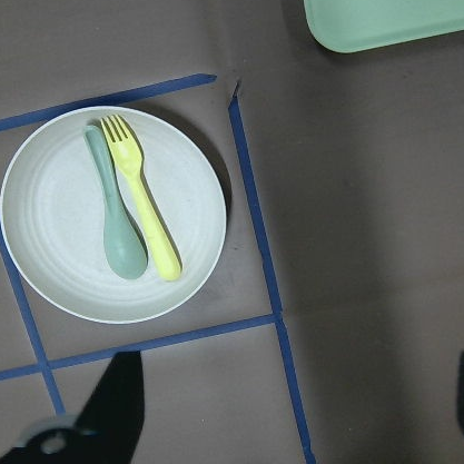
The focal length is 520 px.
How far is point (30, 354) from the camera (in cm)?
53.1
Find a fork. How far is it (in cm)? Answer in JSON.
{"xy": [124, 146], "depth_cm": 46.8}
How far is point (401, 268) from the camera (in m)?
0.51
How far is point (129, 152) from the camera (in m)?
0.47
